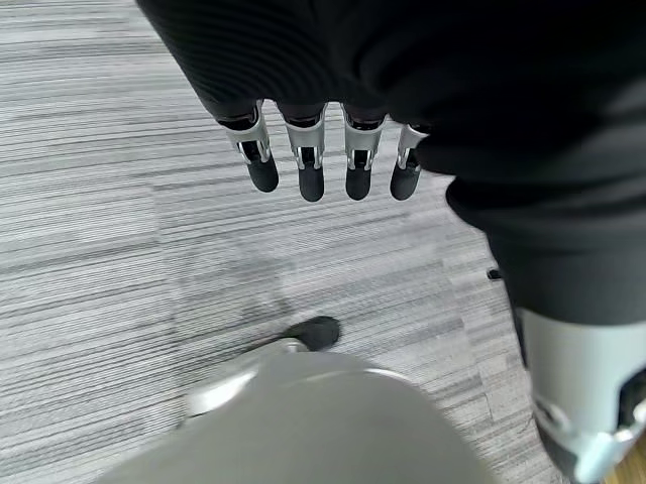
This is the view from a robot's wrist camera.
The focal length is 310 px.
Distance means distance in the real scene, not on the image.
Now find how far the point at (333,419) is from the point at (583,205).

149 millimeters

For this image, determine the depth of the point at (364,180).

187 millimeters

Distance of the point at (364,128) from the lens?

147 millimeters

